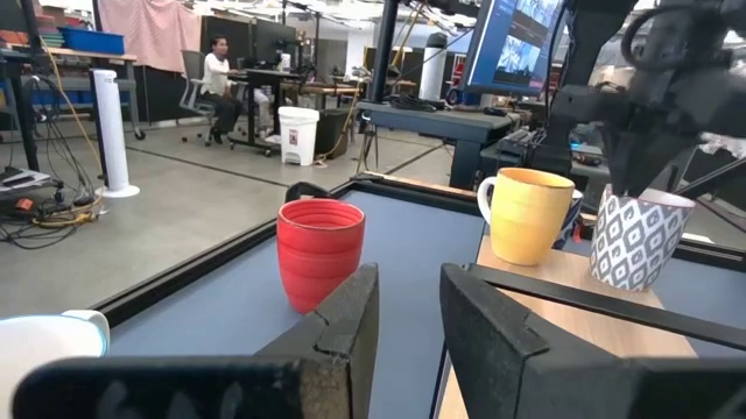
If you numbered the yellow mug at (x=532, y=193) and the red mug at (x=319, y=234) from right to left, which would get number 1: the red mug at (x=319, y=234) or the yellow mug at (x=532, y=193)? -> the yellow mug
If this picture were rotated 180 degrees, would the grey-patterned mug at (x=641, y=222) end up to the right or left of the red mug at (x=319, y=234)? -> left
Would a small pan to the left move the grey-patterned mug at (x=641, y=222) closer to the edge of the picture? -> yes
